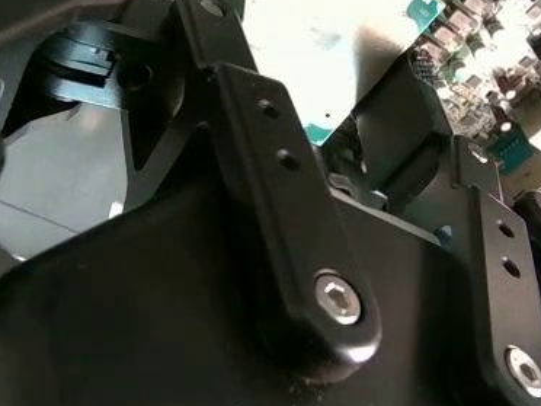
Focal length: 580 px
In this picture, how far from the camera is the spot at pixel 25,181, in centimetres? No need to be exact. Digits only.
21
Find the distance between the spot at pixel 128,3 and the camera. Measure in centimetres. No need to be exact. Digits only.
11
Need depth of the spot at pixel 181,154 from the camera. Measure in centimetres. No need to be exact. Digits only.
10
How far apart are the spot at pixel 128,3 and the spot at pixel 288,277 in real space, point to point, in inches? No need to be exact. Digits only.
3
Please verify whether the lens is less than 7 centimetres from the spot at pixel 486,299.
No
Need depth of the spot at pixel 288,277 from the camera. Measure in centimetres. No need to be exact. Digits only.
7
